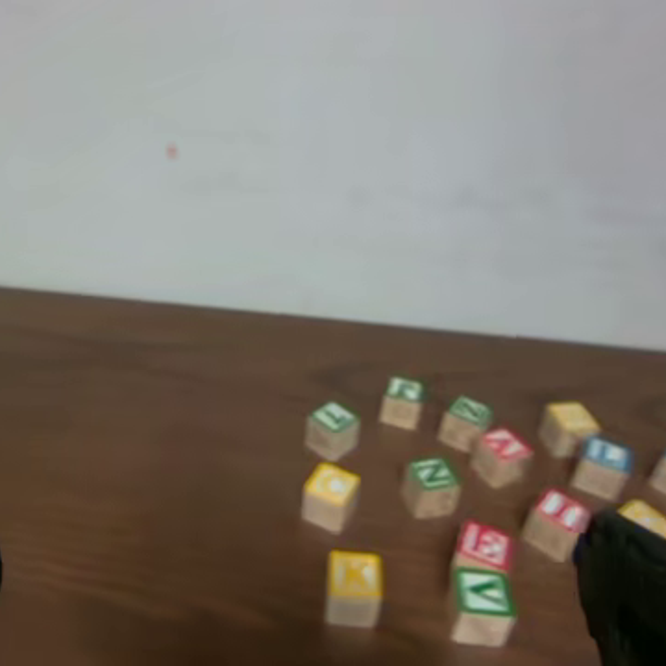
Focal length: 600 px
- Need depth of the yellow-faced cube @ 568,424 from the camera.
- 0.475 m.
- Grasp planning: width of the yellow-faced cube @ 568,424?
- 0.043 m.
